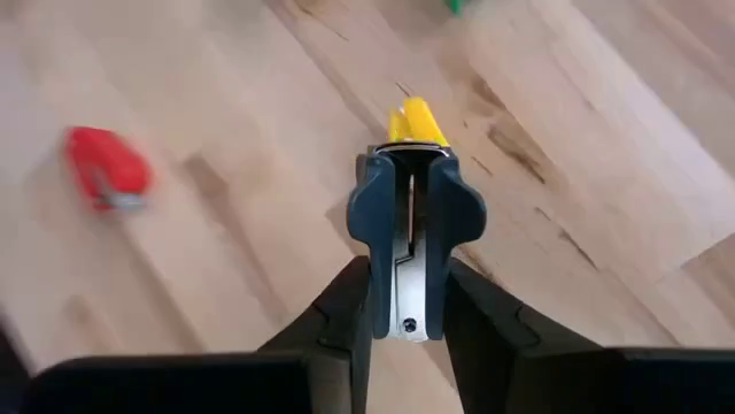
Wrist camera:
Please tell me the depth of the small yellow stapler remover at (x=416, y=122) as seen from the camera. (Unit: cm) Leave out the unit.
13.0
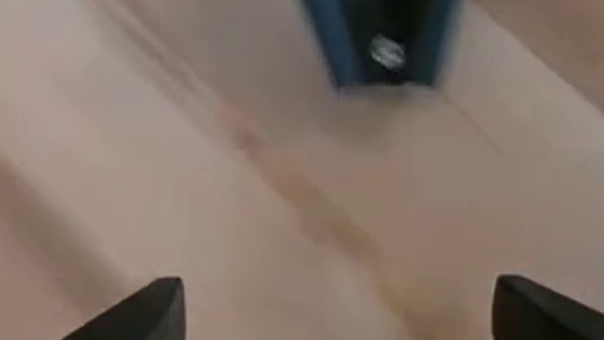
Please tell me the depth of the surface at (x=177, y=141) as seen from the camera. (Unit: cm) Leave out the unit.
13.6
